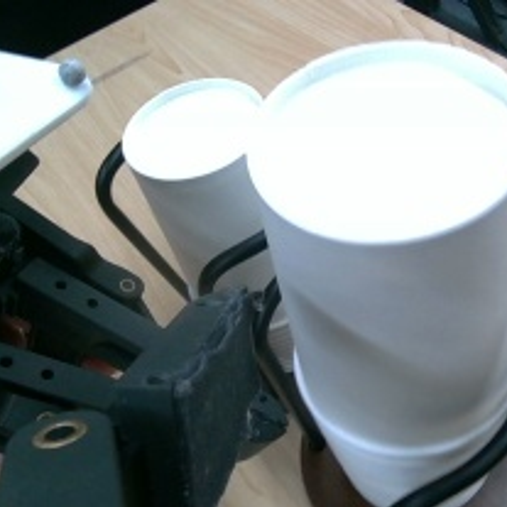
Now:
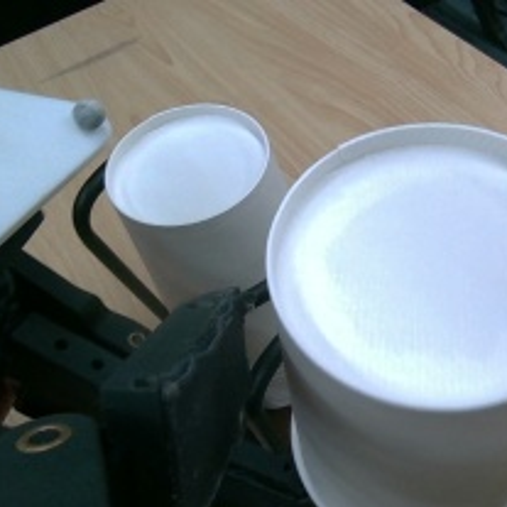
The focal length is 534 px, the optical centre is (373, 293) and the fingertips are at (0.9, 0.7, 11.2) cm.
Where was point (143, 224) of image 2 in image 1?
[152, 179]
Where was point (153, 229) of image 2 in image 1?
[161, 183]
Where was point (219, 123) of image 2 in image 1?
[222, 96]
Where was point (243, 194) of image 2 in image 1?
[242, 150]
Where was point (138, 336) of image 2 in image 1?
[128, 283]
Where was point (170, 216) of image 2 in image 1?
[177, 173]
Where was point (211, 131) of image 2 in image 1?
[214, 102]
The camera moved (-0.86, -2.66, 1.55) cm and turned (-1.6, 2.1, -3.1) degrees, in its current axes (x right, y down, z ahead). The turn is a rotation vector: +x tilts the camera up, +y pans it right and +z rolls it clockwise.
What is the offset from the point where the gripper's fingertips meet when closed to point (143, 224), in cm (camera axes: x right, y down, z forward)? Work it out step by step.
Match in image 1: (152, 179)
Lens distortion: small
With the camera's turn undone = (152, 179) rotated by (1.6, -2.1, 3.1) degrees = (134, 149)
Disparity in y = 149 - 224 = -75 px
Pixels from centre = 149 - 293 = -144 px
Depth = (focal length * move down - pixels from centre * move ahead) / disparity = (534 * (-2.66) - (-144) * 1.55) / (-75) = (-1420.44 - (-223.2)) / (-75) = -1197.24 / (-75) = 16.0 cm
Right of the camera = (x - centre x) * depth / focal length = (143 - 373) * 16.0 / 534 = -6.9 cm
Down from the camera = (y - centre y) * depth / focal length = (224 - 293) * 16.0 / 534 = -2.1 cm
From the fingertips = (right, down, depth) - fingertips = (-6.9, -2.1, 16.0) - (0.9, 0.7, 11.2) = (-7.8, -2.8, 4.8) cm
Between the fingers? no
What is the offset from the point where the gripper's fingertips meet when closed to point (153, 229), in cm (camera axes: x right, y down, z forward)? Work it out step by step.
Match in image 1: (161, 183)
Lens distortion: small
With the camera's turn undone = (161, 183) rotated by (1.6, -2.1, 3.1) degrees = (143, 153)
Disparity in y = 153 - 229 = -76 px
Pixels from centre = 153 - 293 = -140 px
Depth = (focal length * move down - pixels from centre * move ahead) / disparity = (534 * (-2.66) - (-140) * 1.55) / (-76) = (-1420.44 - (-217)) / (-76) = -1203.44 / (-76) = 15.8 cm
Right of the camera = (x - centre x) * depth / focal length = (153 - 373) * 15.8 / 534 = -6.5 cm
Down from the camera = (y - centre y) * depth / focal length = (229 - 293) * 15.8 / 534 = -1.9 cm
From the fingertips = (right, down, depth) - fingertips = (-6.5, -1.9, 15.8) - (0.9, 0.7, 11.2) = (-7.4, -2.6, 4.6) cm
Between the fingers? no
